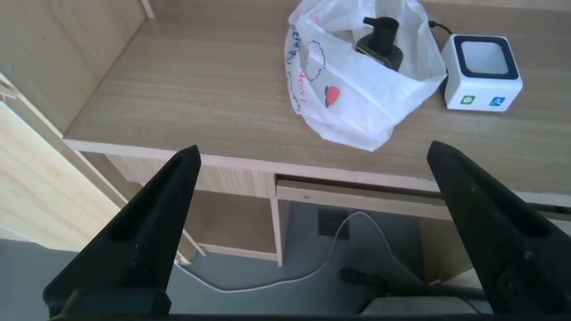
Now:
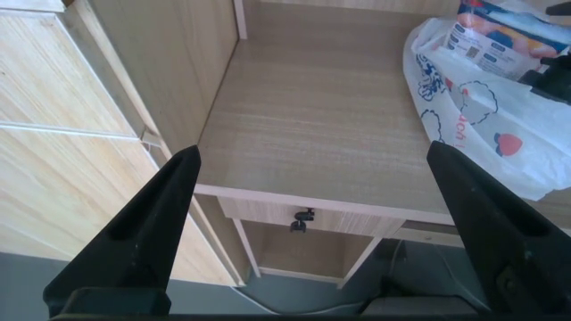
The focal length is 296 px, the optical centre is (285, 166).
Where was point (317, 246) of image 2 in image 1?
[257, 224]
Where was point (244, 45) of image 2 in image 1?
[152, 24]
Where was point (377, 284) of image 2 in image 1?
[319, 262]
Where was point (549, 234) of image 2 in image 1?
on the gripper
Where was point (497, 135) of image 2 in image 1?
[326, 88]
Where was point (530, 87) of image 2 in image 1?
[350, 45]
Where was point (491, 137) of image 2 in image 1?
[322, 90]
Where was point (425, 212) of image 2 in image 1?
[272, 162]
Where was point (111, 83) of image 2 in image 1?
out of view
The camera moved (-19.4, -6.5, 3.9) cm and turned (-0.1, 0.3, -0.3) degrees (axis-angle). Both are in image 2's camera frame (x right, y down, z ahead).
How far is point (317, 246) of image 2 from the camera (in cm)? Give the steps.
Same point in image 1: (257, 224)
Lens distortion: small
Without the rotation = (257, 224) rotated by (0.1, -0.3, 0.3) degrees = (255, 223)
Parallax in x = 255 - 317 = -62 px
Pixels from centre = 255 - 285 = -30 px
Depth = (focal length * move right - pixels from centre * move ahead) / parallax = (296 * (-19.4) - (-30) * 3.9) / (-62) = (-5742.4 - (-117)) / (-62) = -5625.4 / (-62) = 90.7 cm
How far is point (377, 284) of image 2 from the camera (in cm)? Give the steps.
Same point in image 1: (319, 262)
Lens distortion: small
Without the rotation = (319, 262) rotated by (0.1, -0.3, 0.3) degrees = (317, 262)
Parallax in x = 317 - 377 = -60 px
Pixels from centre = 317 - 285 = 32 px
Depth = (focal length * move right - pixels from centre * move ahead) / parallax = (296 * (-19.4) - 32 * 3.9) / (-60) = (-5742.4 - 124.8) / (-60) = -5867.2 / (-60) = 97.8 cm
